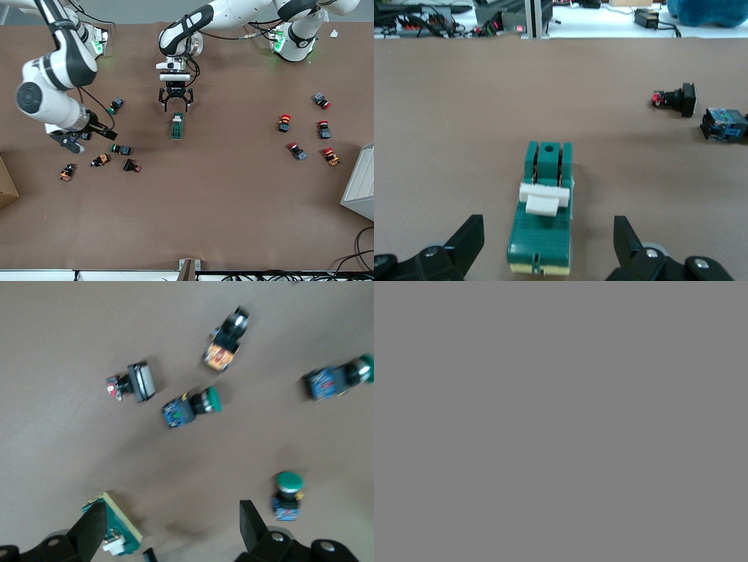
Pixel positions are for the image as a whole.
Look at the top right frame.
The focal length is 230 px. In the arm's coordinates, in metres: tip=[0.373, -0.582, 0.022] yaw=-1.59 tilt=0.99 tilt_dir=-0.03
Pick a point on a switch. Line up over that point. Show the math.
Switch: at (543, 219)
Going straight down, the gripper lands at: (548, 229)
Gap right in the picture ≈ -0.004 m
Gap up in the picture ≈ 0.008 m
Picture right, in the arm's axes = (cos(yaw), sin(yaw)) = (cos(-1.59), sin(-1.59)) = (-0.019, -1.000)
Picture up, in the arm's axes = (-sin(yaw), cos(yaw)) = (1.000, -0.019)
Move = gap right · picture right + gap up · picture up = -0.004 · (-0.019, -1.000) + 0.008 · (1.000, -0.019) = (0.008, 0.004) m
Target = tip + move = (0.373, -0.582) + (0.008, 0.004) = (0.381, -0.578) m
Distance to move = √(0.008² + 0.004²) = 0.009 m
Lined up before the move (within 0.02 m)? 0.009 < 0.02, so yes
